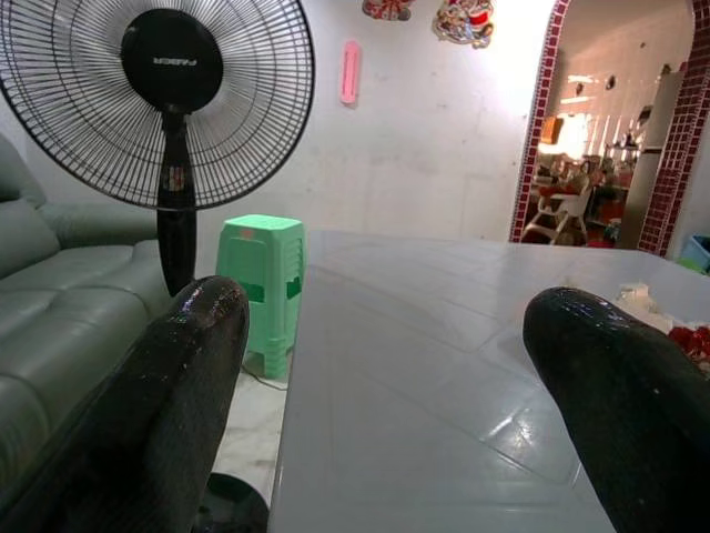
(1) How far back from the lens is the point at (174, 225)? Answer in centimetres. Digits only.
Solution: 78.9
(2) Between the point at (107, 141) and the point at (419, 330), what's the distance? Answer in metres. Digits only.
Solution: 0.535
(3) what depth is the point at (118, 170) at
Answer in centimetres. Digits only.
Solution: 68.9
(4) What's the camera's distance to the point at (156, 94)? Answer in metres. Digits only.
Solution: 0.617
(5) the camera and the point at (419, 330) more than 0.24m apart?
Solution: yes
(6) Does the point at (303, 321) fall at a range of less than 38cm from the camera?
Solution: no
